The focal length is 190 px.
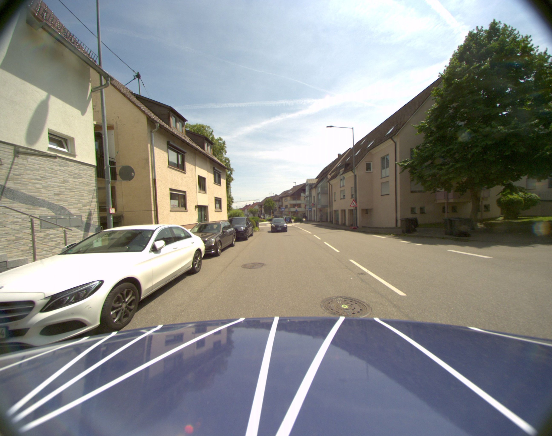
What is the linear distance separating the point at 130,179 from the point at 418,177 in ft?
57.8

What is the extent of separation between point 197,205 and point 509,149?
64.6 feet

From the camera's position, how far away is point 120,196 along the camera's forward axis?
34.1 ft

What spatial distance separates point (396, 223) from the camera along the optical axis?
61.2ft

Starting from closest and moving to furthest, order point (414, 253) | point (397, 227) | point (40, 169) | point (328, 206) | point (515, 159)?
point (40, 169), point (414, 253), point (515, 159), point (397, 227), point (328, 206)

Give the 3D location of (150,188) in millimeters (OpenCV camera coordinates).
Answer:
(-6729, -1693, 10329)

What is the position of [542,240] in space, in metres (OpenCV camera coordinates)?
(12.39, 0.94, 9.06)

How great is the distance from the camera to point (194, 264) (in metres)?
5.50

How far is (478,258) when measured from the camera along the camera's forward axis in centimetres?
684

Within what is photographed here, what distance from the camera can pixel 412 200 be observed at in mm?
17950

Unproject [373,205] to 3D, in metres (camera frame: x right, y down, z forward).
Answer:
(11.20, -1.70, 22.51)

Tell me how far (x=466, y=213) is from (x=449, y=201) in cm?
353

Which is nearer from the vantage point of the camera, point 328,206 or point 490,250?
point 490,250

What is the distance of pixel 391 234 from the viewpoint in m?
14.0

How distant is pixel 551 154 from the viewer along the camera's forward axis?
31.7 ft

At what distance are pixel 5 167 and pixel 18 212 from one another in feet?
3.66

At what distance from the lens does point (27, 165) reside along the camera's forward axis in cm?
513

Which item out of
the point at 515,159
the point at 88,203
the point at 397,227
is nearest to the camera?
the point at 88,203

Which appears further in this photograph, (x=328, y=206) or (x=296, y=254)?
(x=328, y=206)

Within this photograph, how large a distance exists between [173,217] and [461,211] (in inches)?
969

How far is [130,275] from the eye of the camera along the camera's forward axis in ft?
10.1

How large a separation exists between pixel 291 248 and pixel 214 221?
11.1 m

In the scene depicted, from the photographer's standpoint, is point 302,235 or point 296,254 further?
point 302,235
